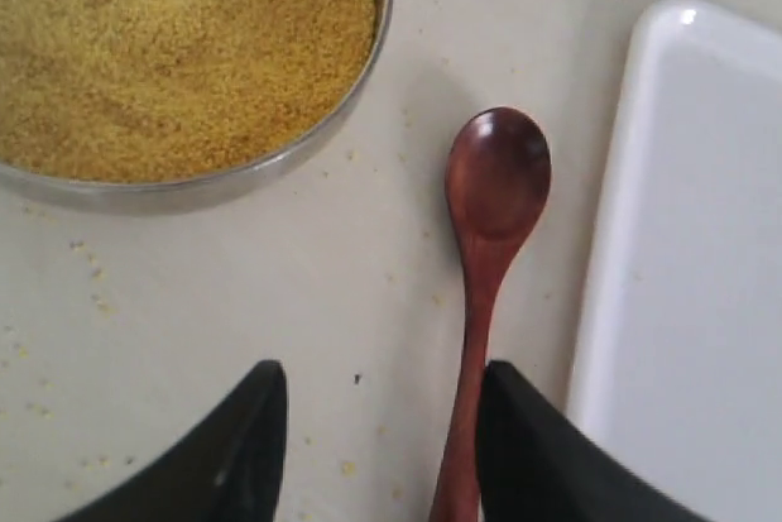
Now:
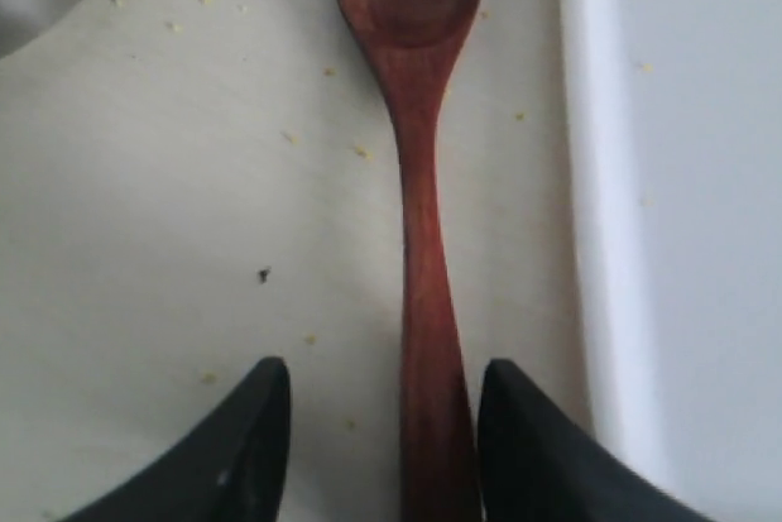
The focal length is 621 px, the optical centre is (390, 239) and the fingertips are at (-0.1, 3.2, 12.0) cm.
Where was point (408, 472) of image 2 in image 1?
out of view
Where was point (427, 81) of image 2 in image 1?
[495, 266]
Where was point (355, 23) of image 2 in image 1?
[454, 208]
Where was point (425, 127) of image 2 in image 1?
[487, 301]
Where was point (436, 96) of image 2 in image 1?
[499, 278]
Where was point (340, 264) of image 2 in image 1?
[409, 380]
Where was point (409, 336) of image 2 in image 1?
[450, 457]
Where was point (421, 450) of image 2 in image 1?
out of view
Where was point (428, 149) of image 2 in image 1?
[487, 318]
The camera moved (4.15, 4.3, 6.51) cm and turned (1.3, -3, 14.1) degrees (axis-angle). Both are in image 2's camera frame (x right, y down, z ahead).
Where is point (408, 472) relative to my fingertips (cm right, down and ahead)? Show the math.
Match in image 1: out of view, so can't triangulate
Depth by eye ≈ 11.7 cm
Right of the camera = (x − centre x) × depth ÷ focal length = (408 − 390) × 11.7 ÷ 621 = 0.3 cm
Down from the camera = (y − centre y) × depth ÷ focal length = (472 − 239) × 11.7 ÷ 621 = 4.4 cm
From the fingertips = (right, down, depth) − fingertips = (0.3, 4.4, 11.7) − (-0.1, 3.2, 12.0) = (0.4, 1.2, -0.3) cm
Would the fingertips close on that exact spot? yes
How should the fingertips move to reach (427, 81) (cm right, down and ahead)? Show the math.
Match in image 1: (495, 266)
Lens distortion: small
With the camera's turn undone = (495, 266) rotated by (-1.3, 3, -14.1) degrees = (534, 250)
Parallax in y = 250 − 81 = 169 px
Pixels from centre = 250 − 239 = 11 px
Depth = (focal length × move down − pixels from centre × move ahead) ÷ parallax = (621 × 4.3 − 11 × 6.51) ÷ 169 = (2670.3 − 71.61) ÷ 169 = 2598.69 ÷ 169 = 15.4 cm
Right of the camera = (x − centre x) × depth ÷ focal length = (427 − 390) × 15.4 ÷ 621 = 0.9 cm
Down from the camera = (y − centre y) × depth ÷ focal length = (81 − 239) × 15.4 ÷ 621 = -3.9 cm
From the fingertips = (right, down, depth) − fingertips = (0.9, -3.9, 15.4) − (-0.1, 3.2, 12.0) = (1.0, -7.1, 3.4) cm
Would the fingertips close on that exact spot? no
